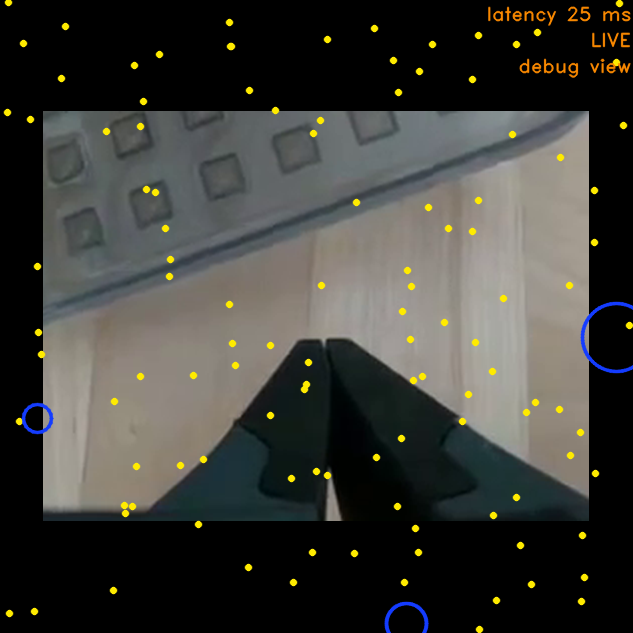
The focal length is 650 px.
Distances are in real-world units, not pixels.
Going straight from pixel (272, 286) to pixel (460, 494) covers 3.5 in.
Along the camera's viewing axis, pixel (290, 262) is 5.7 in out.
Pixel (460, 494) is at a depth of 2.5 in.
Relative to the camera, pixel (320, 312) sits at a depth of 5.7 in.
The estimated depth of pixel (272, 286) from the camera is 5.7 in.
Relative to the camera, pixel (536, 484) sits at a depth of 2.6 in.
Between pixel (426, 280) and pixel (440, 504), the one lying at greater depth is pixel (426, 280).
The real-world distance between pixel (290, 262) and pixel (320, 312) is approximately 0.5 in.
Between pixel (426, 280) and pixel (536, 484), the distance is 3.3 in.
